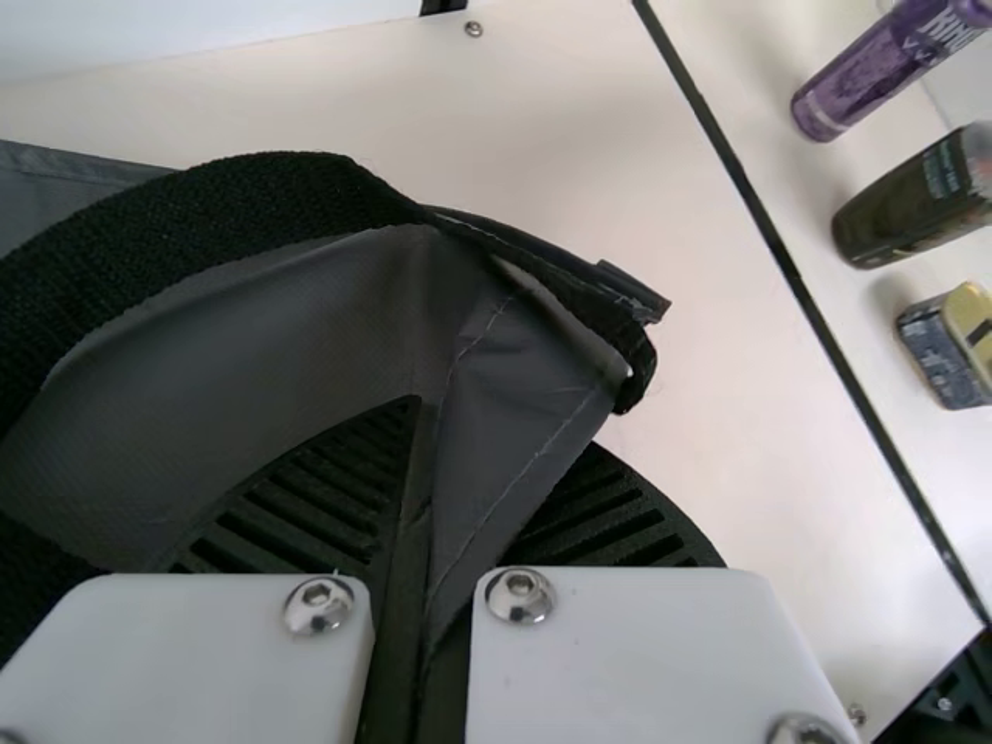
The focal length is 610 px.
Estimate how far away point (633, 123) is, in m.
0.483
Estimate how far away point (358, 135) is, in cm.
40.4
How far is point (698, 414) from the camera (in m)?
0.430
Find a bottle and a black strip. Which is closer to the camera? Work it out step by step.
Bottle: at (935, 197), depth ~ 43.9 cm
Black strip: at (859, 394), depth ~ 48.6 cm
Depths: 43.9 < 48.6
Closer to the camera: bottle
